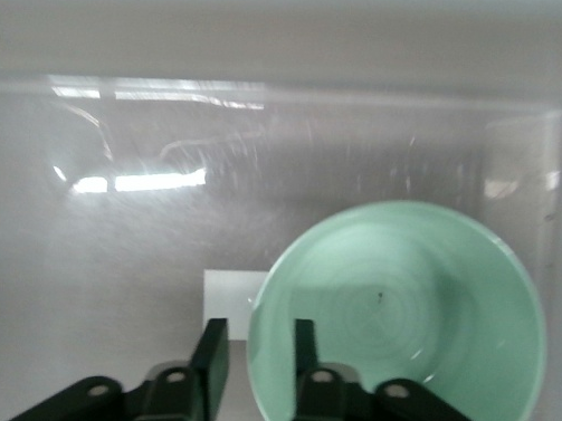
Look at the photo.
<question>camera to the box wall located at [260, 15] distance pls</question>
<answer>13.0 centimeters</answer>
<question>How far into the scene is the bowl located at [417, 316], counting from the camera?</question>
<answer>21.6 centimeters</answer>
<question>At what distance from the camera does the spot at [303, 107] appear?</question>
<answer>21.1 centimeters</answer>
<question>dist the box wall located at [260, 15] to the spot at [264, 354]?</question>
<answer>14.3 centimeters</answer>
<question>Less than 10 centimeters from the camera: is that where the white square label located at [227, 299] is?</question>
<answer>no</answer>
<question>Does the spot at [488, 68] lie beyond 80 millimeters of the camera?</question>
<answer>yes</answer>
